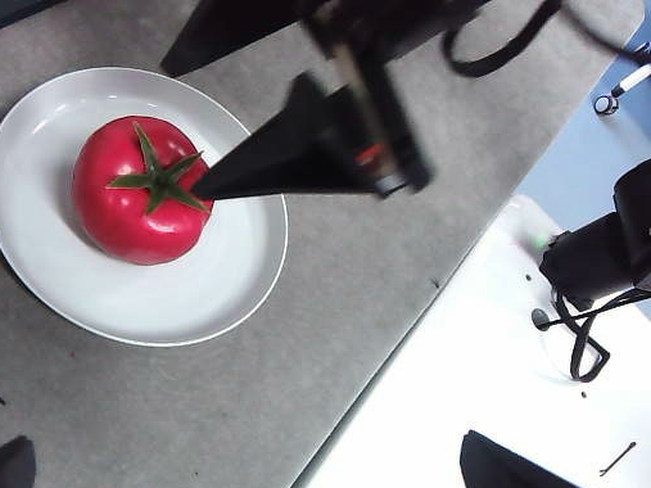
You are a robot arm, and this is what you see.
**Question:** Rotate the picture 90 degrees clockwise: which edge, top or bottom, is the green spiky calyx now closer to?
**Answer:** top

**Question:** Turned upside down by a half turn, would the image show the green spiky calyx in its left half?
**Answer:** no

